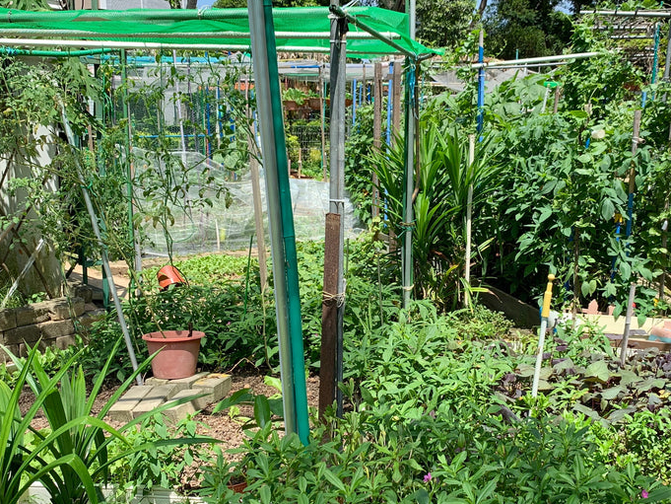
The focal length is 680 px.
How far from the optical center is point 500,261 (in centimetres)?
542

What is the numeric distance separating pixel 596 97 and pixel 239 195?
6.00m

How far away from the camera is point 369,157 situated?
5533mm

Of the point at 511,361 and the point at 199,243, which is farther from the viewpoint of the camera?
the point at 199,243

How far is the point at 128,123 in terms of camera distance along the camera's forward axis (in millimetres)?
4254

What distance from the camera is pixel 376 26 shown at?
3.28 m

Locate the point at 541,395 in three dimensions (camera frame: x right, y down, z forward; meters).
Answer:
(1.01, 0.70, 3.23)

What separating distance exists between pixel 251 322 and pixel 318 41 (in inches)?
72.4

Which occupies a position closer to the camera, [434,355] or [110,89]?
[434,355]

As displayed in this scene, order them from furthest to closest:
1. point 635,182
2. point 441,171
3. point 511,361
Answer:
point 441,171 → point 635,182 → point 511,361

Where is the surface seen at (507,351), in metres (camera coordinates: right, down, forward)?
(1.01, 0.58, 3.88)

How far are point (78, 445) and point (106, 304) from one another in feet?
11.1

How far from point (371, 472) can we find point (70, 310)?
409cm

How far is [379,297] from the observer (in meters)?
4.49

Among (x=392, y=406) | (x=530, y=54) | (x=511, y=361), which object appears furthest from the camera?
(x=530, y=54)

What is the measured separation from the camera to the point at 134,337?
186 inches

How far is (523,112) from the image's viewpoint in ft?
19.5

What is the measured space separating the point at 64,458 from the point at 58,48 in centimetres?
333

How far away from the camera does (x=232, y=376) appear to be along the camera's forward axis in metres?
4.43

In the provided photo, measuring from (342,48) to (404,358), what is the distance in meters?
1.66

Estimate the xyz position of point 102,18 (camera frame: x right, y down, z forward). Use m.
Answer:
(-1.07, -1.08, 3.33)

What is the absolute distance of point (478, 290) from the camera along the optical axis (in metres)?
4.94

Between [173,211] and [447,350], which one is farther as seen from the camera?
[173,211]
